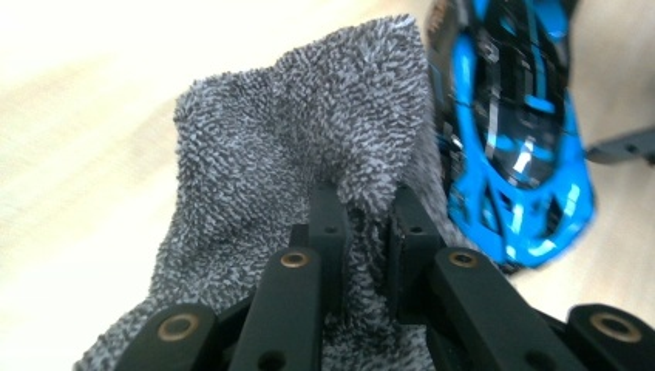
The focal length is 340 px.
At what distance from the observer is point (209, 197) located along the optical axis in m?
0.098

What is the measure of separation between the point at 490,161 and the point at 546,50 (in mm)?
61

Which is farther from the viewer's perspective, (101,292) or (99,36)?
(99,36)

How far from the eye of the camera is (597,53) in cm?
20.8

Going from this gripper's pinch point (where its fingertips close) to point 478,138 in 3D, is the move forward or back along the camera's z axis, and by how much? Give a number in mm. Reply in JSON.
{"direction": "forward", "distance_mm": 22}

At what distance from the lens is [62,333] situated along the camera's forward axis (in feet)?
0.342

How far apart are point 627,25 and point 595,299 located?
7.57 inches

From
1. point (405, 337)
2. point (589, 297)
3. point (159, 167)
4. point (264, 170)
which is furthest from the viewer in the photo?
point (589, 297)

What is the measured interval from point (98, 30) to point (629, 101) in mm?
285

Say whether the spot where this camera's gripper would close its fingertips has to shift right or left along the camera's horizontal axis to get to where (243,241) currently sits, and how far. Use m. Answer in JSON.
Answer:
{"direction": "left", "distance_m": 0.034}

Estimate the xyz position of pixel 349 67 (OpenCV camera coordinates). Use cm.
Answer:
(0.6, -3.0, 8.5)

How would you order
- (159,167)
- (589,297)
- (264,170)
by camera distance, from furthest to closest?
1. (589,297)
2. (159,167)
3. (264,170)

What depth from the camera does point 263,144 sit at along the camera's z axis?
102 mm

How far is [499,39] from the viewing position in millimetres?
146

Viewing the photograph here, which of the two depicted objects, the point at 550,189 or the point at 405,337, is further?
the point at 550,189

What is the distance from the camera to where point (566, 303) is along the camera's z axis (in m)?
0.148

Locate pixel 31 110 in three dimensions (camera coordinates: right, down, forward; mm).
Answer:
(-109, -28, 122)

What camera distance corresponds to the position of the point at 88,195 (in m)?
0.118

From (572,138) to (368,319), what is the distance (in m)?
0.130

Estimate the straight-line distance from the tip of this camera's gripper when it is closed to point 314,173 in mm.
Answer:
26

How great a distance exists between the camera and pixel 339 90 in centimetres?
8.6

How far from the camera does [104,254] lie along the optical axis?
0.114m

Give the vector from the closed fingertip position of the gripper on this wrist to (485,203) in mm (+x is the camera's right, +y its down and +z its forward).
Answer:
(52, -1, 16)

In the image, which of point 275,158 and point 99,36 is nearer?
point 275,158

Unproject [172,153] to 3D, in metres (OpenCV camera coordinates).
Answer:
(-0.060, -0.012, 0.129)

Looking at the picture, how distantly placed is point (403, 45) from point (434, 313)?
6.3 cm

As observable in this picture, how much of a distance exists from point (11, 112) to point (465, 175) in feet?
0.557
